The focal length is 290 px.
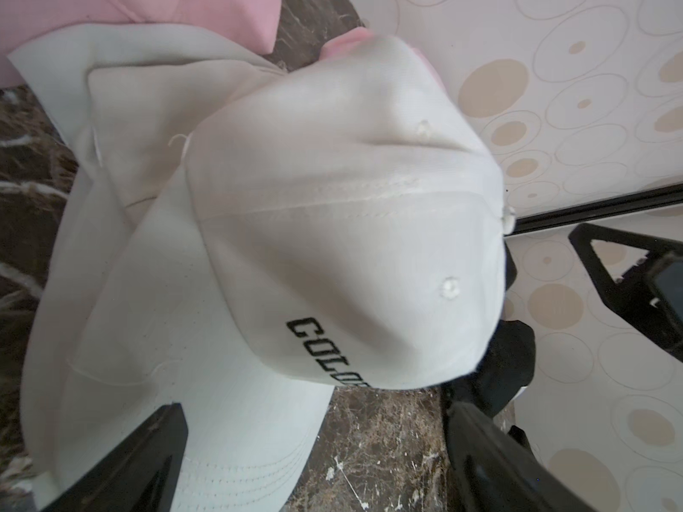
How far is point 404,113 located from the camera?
99 millimetres

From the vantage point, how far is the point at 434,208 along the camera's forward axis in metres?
0.092

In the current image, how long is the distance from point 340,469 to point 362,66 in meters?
0.260

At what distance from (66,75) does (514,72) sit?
1.930ft

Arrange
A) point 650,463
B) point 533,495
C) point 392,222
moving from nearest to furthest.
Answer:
point 533,495 < point 392,222 < point 650,463

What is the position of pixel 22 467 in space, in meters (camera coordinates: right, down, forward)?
(-0.124, 0.077, 0.100)

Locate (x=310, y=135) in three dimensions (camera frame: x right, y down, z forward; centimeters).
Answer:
(-1.1, -3.8, 9.6)

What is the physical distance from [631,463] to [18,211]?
0.928 metres

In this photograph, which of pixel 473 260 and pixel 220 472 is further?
pixel 220 472

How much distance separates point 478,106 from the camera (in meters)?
0.551

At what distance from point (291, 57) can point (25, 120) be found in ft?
0.691

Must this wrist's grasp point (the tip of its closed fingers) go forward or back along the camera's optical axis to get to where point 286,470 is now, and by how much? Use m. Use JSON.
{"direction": "forward", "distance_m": 0.070}

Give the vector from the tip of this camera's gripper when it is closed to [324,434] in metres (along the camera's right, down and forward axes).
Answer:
(-0.006, 0.081, 0.130)

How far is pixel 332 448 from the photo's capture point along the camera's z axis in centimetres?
23.0

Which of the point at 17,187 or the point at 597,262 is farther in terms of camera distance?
the point at 597,262

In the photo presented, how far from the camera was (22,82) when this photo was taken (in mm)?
114

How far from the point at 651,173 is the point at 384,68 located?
0.851 metres

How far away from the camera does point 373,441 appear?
27.1 centimetres

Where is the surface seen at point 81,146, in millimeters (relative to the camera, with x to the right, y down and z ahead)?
(-121, -48, 123)

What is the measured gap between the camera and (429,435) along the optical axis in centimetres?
35.4

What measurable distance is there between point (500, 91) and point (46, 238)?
62.9cm

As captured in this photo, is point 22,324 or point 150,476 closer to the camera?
point 150,476

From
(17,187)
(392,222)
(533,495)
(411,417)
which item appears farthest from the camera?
(411,417)

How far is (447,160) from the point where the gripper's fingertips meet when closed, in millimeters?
89

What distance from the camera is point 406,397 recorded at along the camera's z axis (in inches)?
12.85

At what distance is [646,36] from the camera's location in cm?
44.1

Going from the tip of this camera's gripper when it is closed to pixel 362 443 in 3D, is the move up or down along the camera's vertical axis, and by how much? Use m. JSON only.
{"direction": "down", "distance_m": 0.106}
